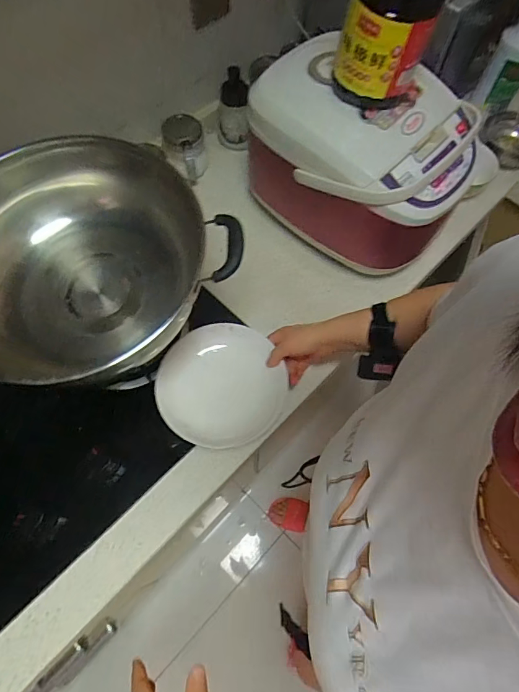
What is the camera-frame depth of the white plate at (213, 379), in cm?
66.6
